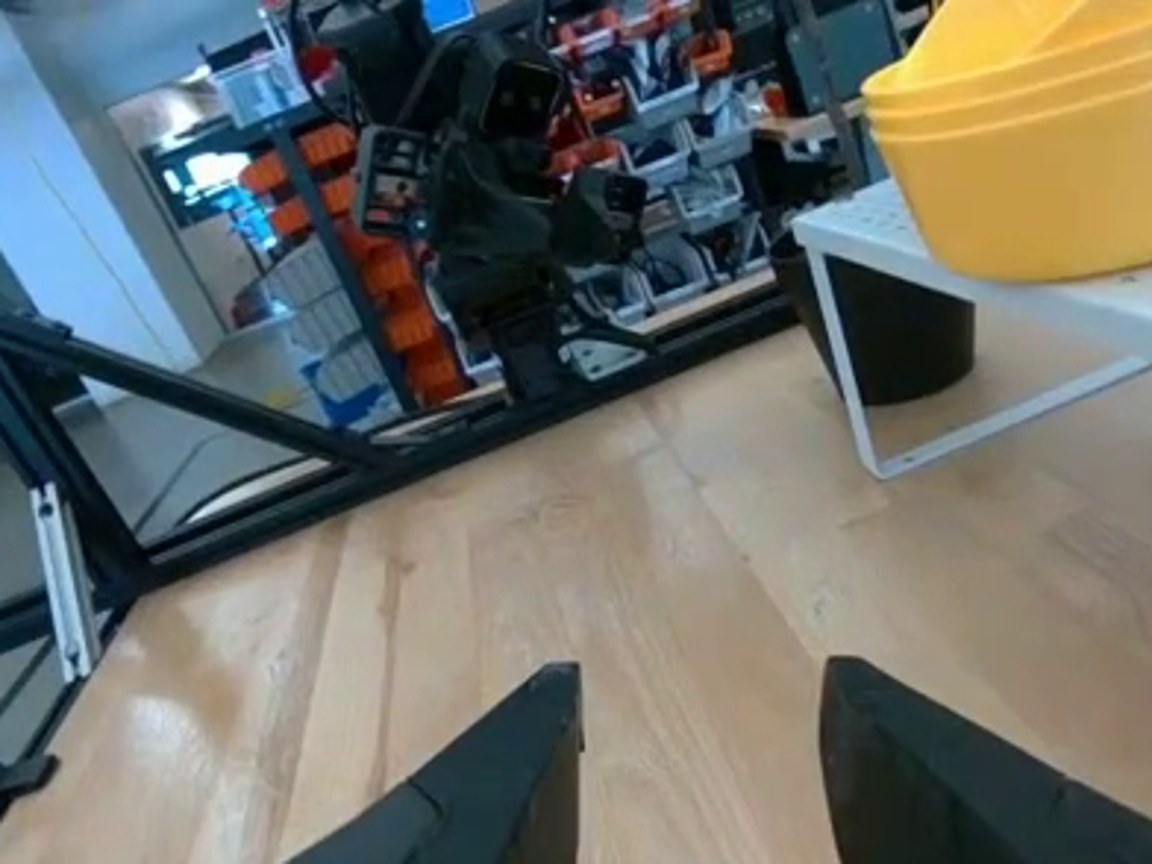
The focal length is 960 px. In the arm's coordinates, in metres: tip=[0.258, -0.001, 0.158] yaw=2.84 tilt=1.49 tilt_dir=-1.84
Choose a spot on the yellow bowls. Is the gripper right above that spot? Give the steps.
Yellow bowls: pixel (1100, 133)
Going straight down, the gripper lands: below the image
Offset right in the image: about 0.119 m
Offset up in the image: about 0.151 m
Image right, in the arm's axes = (cos(yaw), sin(yaw)) = (cos(2.84), sin(2.84)) = (-0.955, 0.297)
Image up, in the arm's axes = (-sin(yaw), cos(yaw)) = (-0.297, -0.955)
Move = offset right * image right + offset up * image up = 0.119 * (-0.955, 0.297) + 0.151 * (-0.297, -0.955) = (-0.158, -0.109) m
Goal = tip + move = (0.258, -0.001) + (-0.158, -0.109) = (0.100, -0.110) m
Length of the move = sqrt((-0.158)^2 + (-0.109)^2) = 0.192 m
Lined up (within 0.02 m)? 0.192 >= 0.02, so no
